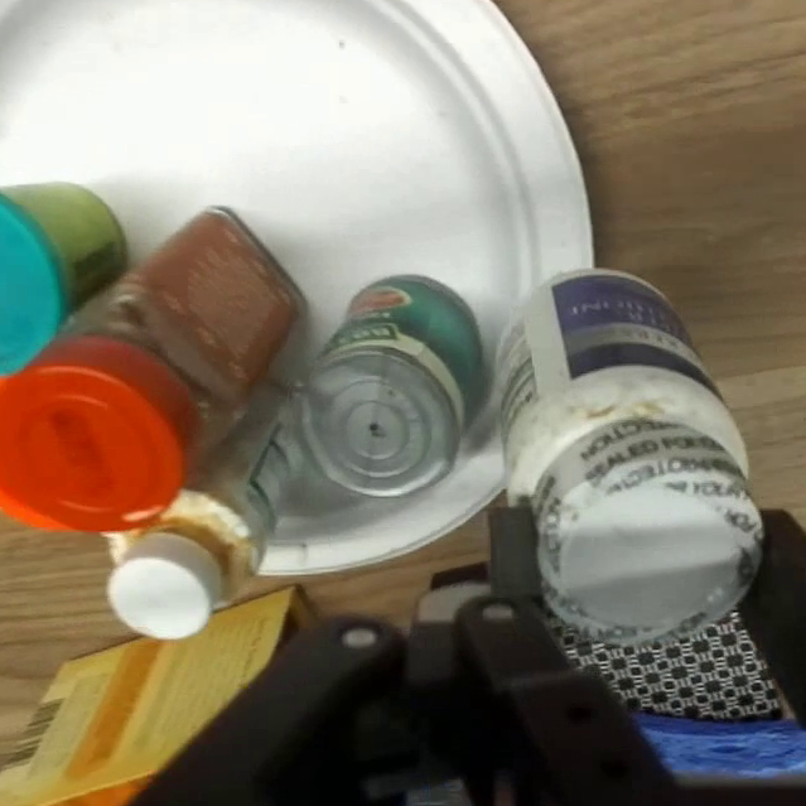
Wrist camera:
Question: Is the width of the green jar at (395, 387) above 0.03 m?
Answer: yes

Question: What distance is there between the round white plate at (269, 121) and the green jar at (395, 387)? (Unit: metres) Just the number.
Answer: 0.094

Question: Depth of the green jar at (395, 387) from the viewer? (Unit: metres) Just the number.
Answer: 0.242

